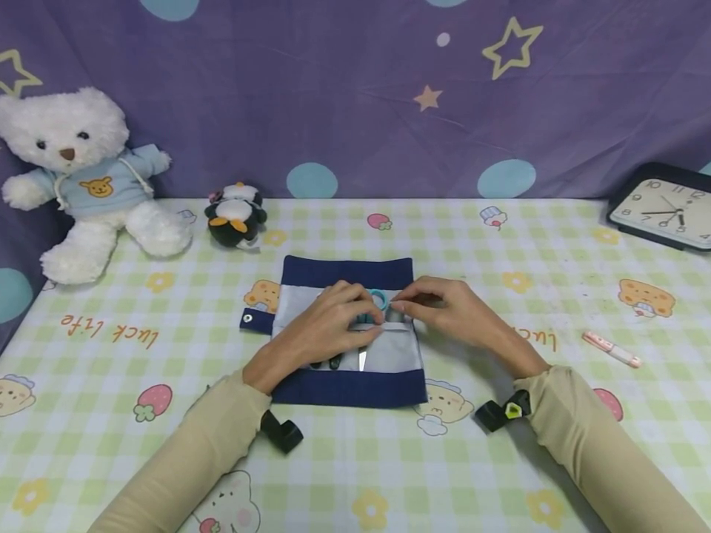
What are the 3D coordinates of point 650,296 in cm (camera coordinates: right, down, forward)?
(39.7, 4.5, 51.4)

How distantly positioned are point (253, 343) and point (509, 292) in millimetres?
353

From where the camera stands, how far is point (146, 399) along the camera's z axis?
15.43 inches

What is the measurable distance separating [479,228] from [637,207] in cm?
22.3

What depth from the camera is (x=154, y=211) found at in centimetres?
50.3

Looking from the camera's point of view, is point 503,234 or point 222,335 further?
point 503,234

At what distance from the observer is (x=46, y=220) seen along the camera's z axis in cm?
49.5

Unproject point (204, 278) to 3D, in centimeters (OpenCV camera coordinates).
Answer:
(-21.9, 2.0, 49.6)

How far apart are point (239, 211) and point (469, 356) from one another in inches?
14.79

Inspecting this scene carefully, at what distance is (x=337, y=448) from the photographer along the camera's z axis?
37.5cm

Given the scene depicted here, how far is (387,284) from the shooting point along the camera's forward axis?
493 millimetres

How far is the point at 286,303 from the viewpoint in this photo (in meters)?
0.475

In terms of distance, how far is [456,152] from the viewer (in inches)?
21.50

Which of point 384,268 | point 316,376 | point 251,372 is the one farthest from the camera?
point 384,268

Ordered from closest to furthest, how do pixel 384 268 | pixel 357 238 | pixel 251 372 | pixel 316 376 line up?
pixel 251 372 < pixel 316 376 < pixel 384 268 < pixel 357 238

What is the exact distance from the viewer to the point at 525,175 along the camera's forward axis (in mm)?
581

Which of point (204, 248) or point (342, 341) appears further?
point (204, 248)

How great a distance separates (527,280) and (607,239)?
165 mm

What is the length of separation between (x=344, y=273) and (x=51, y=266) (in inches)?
15.33

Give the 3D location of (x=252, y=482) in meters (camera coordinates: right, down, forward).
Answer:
(-0.104, 0.244, 0.350)

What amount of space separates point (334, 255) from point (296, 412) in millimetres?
246

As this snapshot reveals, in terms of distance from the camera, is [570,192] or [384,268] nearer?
[384,268]

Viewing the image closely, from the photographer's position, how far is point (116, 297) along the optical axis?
47.4 cm
